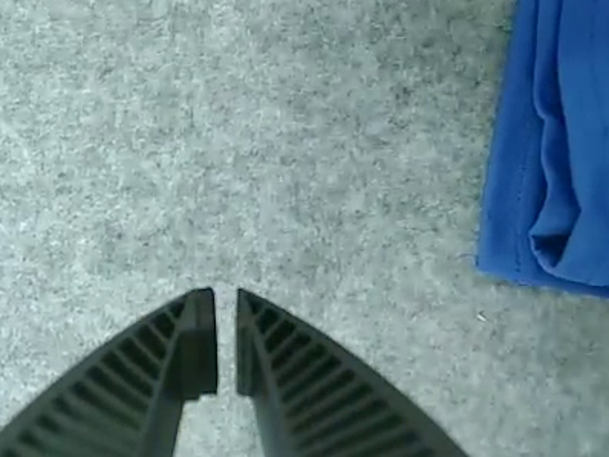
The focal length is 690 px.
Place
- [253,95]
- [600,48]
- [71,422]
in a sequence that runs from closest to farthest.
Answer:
[71,422]
[600,48]
[253,95]

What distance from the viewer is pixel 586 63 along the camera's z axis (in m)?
0.21

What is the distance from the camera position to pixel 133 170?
246 mm

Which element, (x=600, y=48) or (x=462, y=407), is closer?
(x=600, y=48)

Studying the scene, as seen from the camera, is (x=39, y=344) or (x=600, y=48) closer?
(x=600, y=48)

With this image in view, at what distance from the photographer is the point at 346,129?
23.8 cm

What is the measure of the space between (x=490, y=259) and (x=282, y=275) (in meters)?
0.07

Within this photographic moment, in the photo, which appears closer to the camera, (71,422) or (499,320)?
(71,422)

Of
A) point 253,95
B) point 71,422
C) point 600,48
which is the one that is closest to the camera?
point 71,422

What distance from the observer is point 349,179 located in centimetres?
23.9

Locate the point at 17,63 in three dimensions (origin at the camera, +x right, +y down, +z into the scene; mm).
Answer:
(-106, -61, 246)

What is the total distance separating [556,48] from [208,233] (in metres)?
0.13

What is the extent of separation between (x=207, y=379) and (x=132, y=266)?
0.13 meters

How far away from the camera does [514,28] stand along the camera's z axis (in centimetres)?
22.5

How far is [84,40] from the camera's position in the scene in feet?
0.80

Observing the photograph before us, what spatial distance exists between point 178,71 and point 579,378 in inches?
6.75

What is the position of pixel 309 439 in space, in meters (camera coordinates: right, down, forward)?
(0.001, 0.028, 0.095)

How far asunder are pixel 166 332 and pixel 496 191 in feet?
0.46

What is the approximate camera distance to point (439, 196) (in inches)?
9.33

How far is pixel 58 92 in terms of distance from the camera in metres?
0.24

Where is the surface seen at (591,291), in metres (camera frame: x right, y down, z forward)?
(0.091, 0.020, 0.228)

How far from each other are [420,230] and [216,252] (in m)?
0.07

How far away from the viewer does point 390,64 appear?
234mm
